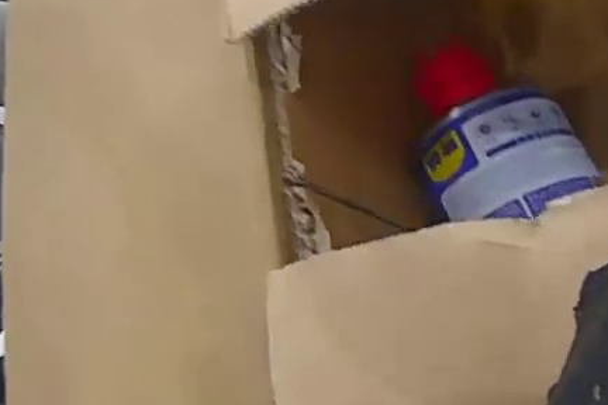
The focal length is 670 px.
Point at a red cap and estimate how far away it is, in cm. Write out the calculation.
Location: (456, 71)
Edge pixels: (418, 93), (484, 61)
Size in the image = √((484 - 418)² + (93 - 61)²) = 73 px
Real size ≈ 3.2 cm
Depth = focal length × real size / size in the image = 670 × 3.2 / 73 = 29.4 cm
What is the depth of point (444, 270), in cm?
17.3
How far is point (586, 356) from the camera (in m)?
0.091
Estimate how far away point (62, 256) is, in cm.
24.7
